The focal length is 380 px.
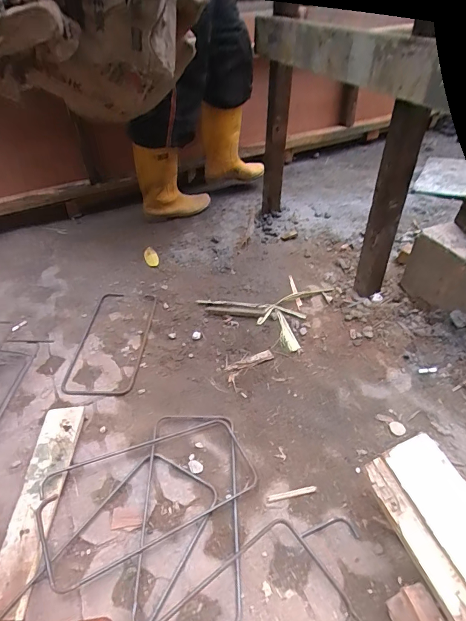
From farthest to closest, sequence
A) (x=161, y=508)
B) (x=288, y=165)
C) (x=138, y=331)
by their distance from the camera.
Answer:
1. (x=288, y=165)
2. (x=138, y=331)
3. (x=161, y=508)

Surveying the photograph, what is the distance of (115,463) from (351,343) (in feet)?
1.927

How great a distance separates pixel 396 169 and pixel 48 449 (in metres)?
0.904

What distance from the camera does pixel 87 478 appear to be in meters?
0.701

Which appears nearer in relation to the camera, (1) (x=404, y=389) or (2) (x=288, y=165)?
(1) (x=404, y=389)

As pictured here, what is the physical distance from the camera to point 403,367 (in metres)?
0.858

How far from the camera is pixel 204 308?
105.1 centimetres

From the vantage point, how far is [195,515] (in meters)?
0.646

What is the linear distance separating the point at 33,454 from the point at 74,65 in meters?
0.770

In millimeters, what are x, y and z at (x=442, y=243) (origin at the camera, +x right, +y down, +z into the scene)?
(489, -156, 891)

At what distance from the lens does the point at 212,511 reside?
2.104 feet

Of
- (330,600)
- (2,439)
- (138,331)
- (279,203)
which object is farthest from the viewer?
(279,203)

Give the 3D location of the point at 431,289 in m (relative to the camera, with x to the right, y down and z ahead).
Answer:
(0.495, -0.052, 0.951)

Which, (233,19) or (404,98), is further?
(233,19)

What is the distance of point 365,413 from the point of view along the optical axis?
2.563 feet

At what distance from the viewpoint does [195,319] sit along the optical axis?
3.351ft

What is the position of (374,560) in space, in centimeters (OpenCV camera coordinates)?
(22.0, 38.7, 59.1)

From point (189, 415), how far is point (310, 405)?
253mm

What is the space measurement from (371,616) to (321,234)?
102.3 cm

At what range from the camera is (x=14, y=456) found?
0.743m

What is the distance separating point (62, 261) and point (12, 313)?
10.45 inches

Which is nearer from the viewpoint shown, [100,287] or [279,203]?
[100,287]

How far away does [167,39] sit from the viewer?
75.4cm
